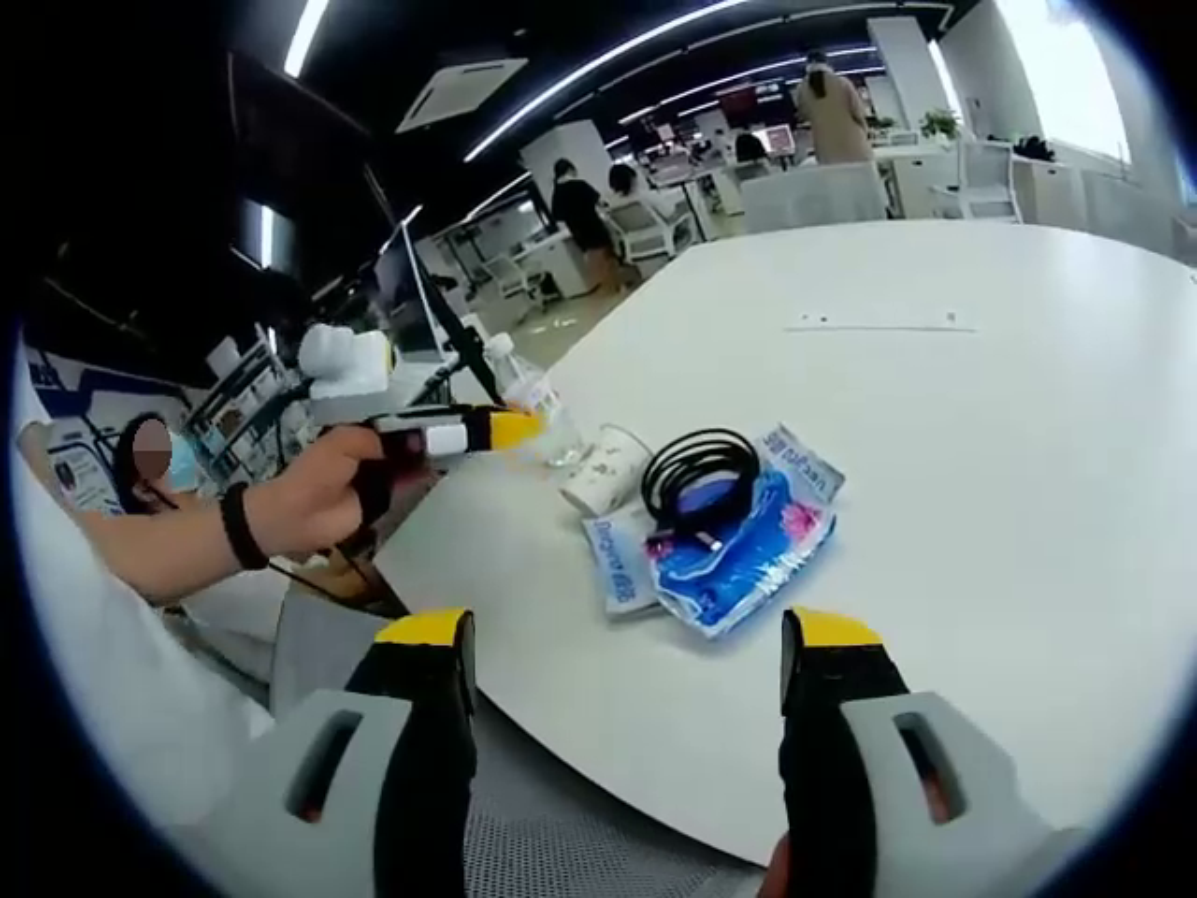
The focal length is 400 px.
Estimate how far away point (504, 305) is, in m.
4.68
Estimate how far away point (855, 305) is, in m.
0.49
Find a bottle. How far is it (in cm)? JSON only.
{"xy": [526, 388], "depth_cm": 43.2}
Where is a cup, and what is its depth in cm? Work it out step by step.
Pixel: (605, 477)
Edges: (582, 513), (633, 435)
Size in the image = sqrt((633 - 582)**2 + (513 - 435)**2) = 93 px
Real size ~ 8.8 cm
Depth = focal length * real size / size in the image = 400 * 8.8 / 93 = 37.8 cm
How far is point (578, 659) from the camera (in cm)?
27.6
